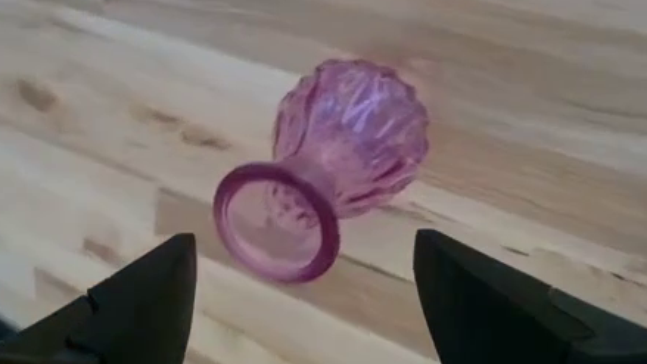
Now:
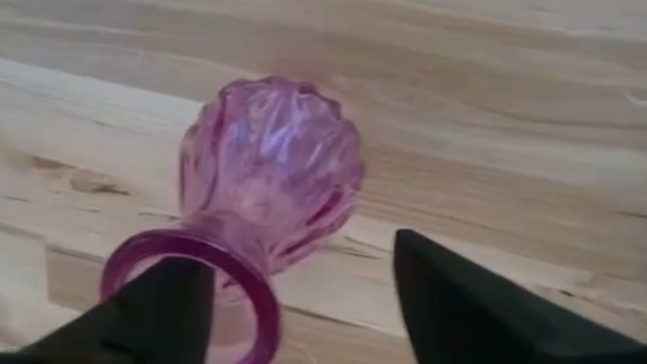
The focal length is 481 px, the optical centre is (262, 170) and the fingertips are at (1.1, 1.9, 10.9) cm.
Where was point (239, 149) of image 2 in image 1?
[325, 115]
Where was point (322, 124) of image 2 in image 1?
[396, 104]
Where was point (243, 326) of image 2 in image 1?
[308, 246]
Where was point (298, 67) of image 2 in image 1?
[381, 50]
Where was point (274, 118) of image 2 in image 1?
[358, 94]
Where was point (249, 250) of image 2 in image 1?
[325, 189]
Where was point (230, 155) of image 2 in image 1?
[318, 119]
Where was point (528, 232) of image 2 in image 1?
[586, 215]
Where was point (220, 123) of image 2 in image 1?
[313, 92]
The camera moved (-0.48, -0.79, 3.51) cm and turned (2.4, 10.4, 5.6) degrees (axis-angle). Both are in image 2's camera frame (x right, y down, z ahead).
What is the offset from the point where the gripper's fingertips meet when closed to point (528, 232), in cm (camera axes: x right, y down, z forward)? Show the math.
Match in image 1: (586, 215)
Lens distortion: small
With the camera's turn undone = (586, 215) rotated by (-2.4, -10.4, -5.6) degrees = (476, 205)
Shift in x = 476 - 528 = -52 px
Pixels from centre = 476 - 262 = 214 px
Depth = (focal length * move right - pixels from centre * move ahead) / shift = (481 * (-0.48) - 214 * 3.51) / (-52) = (-230.88 - 751.14) / (-52) = -982.02 / (-52) = 18.9 cm
Right of the camera = (x - centre x) * depth / focal length = (528 - 262) * 18.9 / 481 = 10.5 cm
Down from the camera = (y - centre y) * depth / focal length = (232 - 170) * 18.9 / 481 = 2.4 cm
From the fingertips = (right, down, depth) - fingertips = (10.5, 2.4, 18.9) - (1.1, 1.9, 10.9) = (9.4, 0.5, 8.0) cm
Between the fingers? no
